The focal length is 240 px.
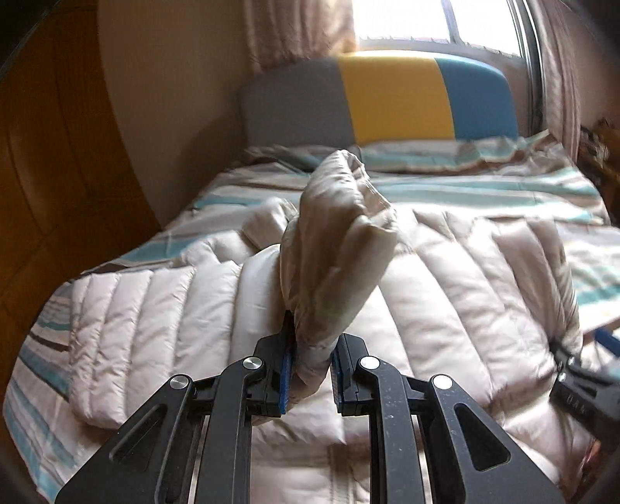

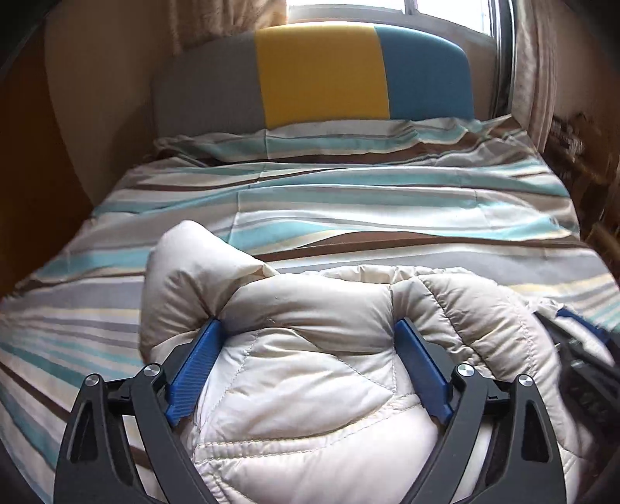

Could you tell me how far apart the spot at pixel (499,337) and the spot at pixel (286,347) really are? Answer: approx 9.7 centimeters
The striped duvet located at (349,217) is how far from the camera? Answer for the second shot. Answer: I'd say 34.2 centimeters.
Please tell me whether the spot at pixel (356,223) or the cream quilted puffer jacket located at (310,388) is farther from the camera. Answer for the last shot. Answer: My answer is the spot at pixel (356,223).
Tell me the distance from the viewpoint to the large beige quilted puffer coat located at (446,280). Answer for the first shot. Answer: I'd say 18.0 centimeters.
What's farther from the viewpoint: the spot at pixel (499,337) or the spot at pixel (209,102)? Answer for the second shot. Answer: The spot at pixel (209,102) is farther.
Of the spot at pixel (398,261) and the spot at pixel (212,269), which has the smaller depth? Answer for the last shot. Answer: The spot at pixel (212,269) is closer to the camera.
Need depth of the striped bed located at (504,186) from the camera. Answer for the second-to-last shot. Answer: That's 42.6 centimeters.
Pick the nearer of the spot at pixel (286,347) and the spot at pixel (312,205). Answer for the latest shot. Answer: The spot at pixel (286,347), it seems.
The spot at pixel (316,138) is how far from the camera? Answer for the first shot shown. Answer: 72.8 centimeters.
